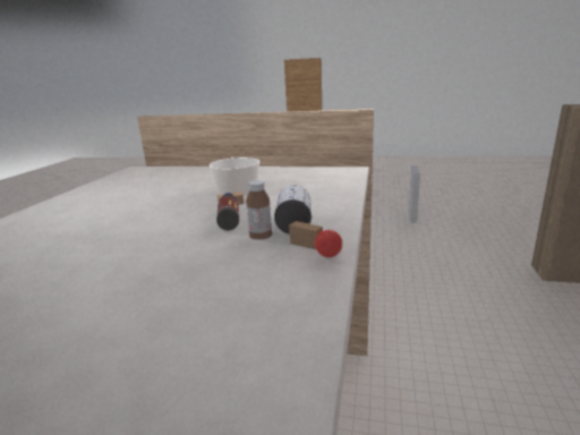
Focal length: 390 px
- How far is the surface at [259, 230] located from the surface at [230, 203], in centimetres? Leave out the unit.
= 12
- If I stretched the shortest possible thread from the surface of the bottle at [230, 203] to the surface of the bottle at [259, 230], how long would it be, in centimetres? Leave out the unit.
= 3
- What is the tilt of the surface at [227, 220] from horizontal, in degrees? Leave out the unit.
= 90
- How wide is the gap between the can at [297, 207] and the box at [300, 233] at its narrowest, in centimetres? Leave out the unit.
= 2
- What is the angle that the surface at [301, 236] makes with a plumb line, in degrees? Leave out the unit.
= 0
